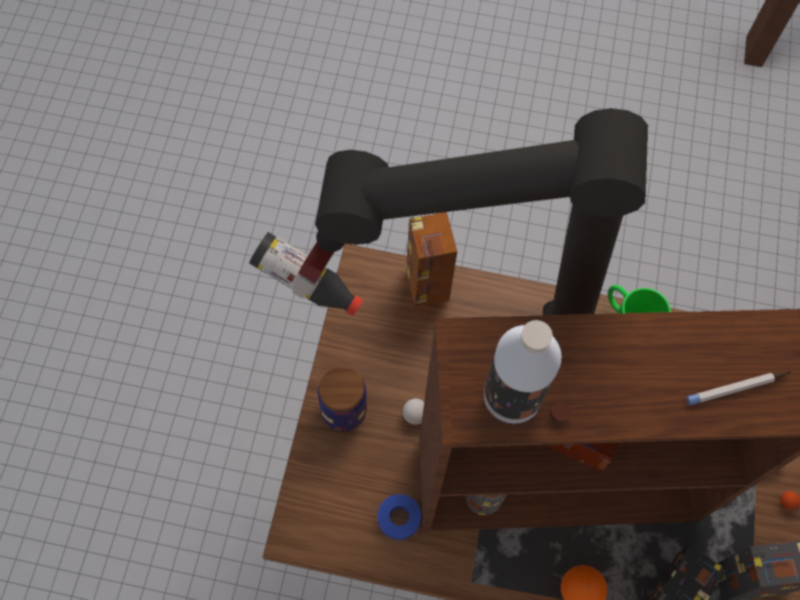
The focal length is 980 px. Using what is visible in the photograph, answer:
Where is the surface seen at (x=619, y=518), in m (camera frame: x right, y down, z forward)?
(0.354, 0.353, 1.589)

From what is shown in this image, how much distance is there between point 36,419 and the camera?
2508mm

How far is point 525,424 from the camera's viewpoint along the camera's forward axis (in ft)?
3.678

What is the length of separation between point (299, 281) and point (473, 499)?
17.42 inches

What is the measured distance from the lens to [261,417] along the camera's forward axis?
2522mm

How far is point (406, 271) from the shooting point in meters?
1.768

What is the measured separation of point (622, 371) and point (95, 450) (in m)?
1.706

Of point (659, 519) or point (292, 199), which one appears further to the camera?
point (292, 199)

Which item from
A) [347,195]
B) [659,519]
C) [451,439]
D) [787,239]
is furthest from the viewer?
[787,239]

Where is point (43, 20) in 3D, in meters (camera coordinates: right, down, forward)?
(-1.091, -0.855, 3.013)

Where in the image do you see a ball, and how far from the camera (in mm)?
[790,500], 1589 mm

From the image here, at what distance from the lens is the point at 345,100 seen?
291.8cm

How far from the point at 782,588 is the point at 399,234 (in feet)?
5.034

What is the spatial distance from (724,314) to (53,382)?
188.8 centimetres

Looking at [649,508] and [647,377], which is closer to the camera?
[647,377]

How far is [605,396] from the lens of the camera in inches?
44.74

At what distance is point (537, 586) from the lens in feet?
5.102

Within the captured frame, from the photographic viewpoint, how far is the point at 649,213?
109.63 inches
